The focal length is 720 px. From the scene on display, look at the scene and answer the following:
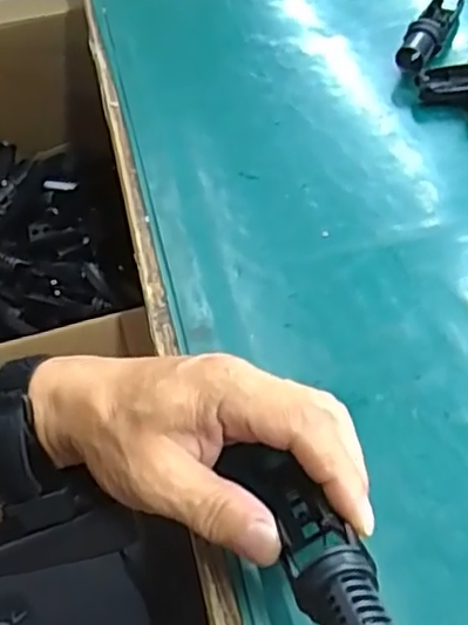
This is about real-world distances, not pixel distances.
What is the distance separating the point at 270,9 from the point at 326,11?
5.1 cm

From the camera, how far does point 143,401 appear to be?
31.3cm

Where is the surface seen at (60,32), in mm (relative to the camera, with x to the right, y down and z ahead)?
(-224, -361, 902)

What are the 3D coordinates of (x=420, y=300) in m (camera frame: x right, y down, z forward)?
(0.111, -0.007, 0.425)

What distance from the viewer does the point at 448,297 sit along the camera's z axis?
424mm

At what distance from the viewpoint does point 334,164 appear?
1.653ft

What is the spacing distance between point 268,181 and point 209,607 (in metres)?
0.27

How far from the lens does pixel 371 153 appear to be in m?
0.51

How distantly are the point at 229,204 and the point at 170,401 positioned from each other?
20.5 centimetres

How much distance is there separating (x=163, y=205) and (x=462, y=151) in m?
0.22

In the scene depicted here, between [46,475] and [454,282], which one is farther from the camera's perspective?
[454,282]

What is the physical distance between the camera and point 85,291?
0.75 metres

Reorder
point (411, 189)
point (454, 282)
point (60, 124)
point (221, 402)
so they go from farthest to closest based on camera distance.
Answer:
point (60, 124) > point (411, 189) > point (454, 282) > point (221, 402)

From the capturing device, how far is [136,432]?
309 mm

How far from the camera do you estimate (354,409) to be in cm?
38.2

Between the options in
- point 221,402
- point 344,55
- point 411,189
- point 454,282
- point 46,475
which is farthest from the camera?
point 344,55

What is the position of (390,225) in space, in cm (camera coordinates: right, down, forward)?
(10.2, -5.7, 46.3)

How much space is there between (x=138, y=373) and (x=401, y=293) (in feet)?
0.59

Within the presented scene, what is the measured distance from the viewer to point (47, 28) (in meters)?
0.90

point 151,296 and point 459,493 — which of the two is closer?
point 459,493

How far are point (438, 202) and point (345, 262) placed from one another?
86 mm

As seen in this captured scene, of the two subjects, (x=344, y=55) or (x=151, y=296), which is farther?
(x=344, y=55)

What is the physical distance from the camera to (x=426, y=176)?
1.606 ft
